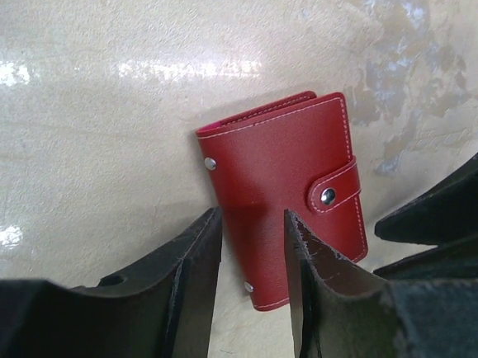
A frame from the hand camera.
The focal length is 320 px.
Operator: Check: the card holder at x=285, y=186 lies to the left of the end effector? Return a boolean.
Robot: false
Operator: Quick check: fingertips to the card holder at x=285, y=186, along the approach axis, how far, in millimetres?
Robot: 18 millimetres
